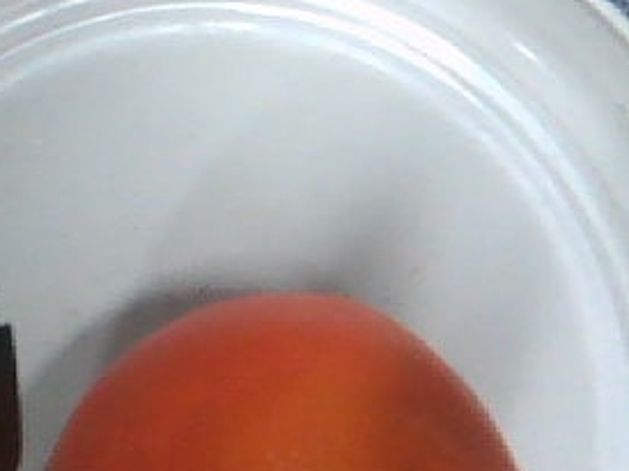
Query: Figure out whether the spot at pixel (60,207) or the spot at pixel (393,327) is nearer the camera.
Result: the spot at pixel (393,327)
Query: Figure out whether the spot at pixel (182,458) or the spot at pixel (233,24) is nearer the camera.
Result: the spot at pixel (182,458)
Query: what depth is the spot at pixel (322,242) at
Result: 21.4 centimeters
Query: How far into the scene is the spot at pixel (570,260), counting from the camera?
Result: 22.0 centimeters
Query: If I'm looking through this camera, how far away is the spot at pixel (340,141)?
Result: 21.6 centimeters
Query: Judging from the image, how far is the spot at pixel (570,260) from the spot at pixel (182,458)?
Result: 10.1 centimeters
